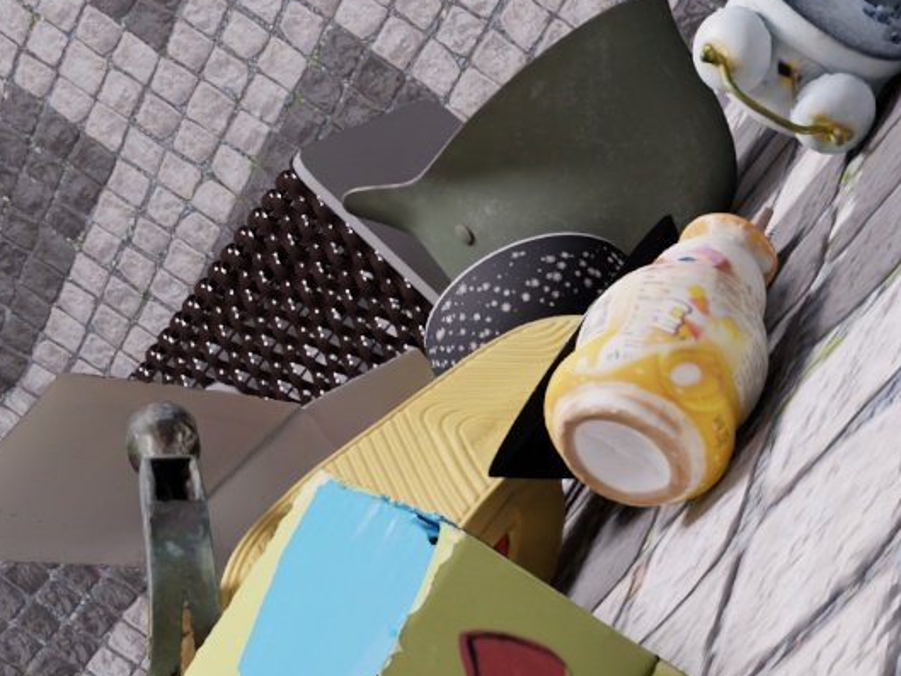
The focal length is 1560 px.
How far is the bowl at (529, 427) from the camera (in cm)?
61.7
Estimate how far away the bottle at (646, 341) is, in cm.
51.6
